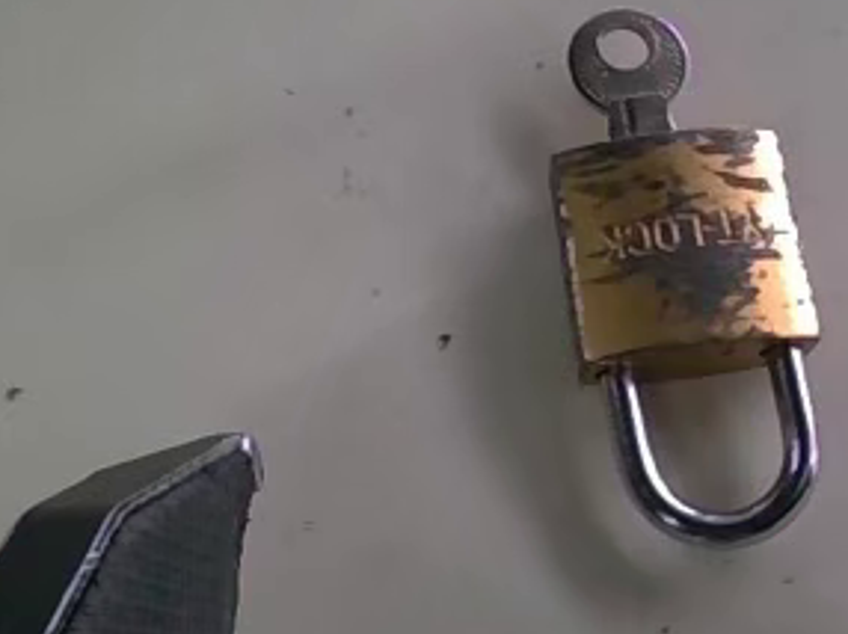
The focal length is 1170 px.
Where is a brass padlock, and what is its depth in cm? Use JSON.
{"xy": [689, 282], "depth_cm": 11.4}
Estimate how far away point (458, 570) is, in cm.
11.5
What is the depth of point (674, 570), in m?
0.116
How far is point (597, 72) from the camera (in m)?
0.129
